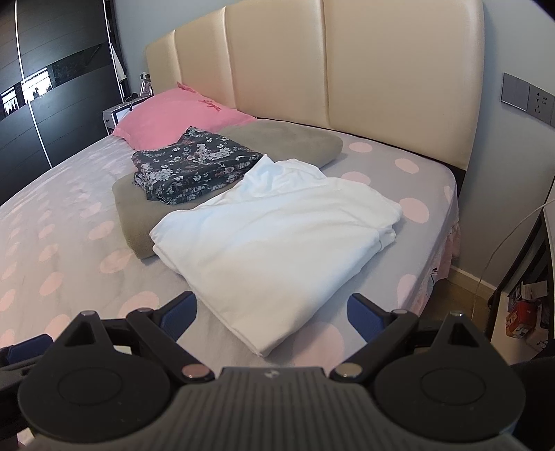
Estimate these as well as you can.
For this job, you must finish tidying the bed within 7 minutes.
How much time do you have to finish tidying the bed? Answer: You have 7 minutes.
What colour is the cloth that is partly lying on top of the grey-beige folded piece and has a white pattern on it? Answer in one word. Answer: Black
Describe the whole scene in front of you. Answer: You are looking at a bed with a cream padded headboard and a pale sheet with a small print. On the bed are a white cloth, a grey-beige folded piece, a black-and-white patterned cloth and a pink cloth. Your black gripper parts are visible along the bottom edge.
depth from camera for the cream padded headboard at (347, 76)
Give it in inches. Answer: 26.7
Using depth, how far is the spot at pixel (240, 74) from the spot at pixel (287, 99) in inches? Answer: 10.7
Which of the folded white garment at (278, 243) and the folded grey-beige fleece blanket at (139, 215) is at the greater distance from the camera? Answer: folded grey-beige fleece blanket
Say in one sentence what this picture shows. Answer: It shows several folded pieces of fabric lying on a bed, seen from above your gripper.
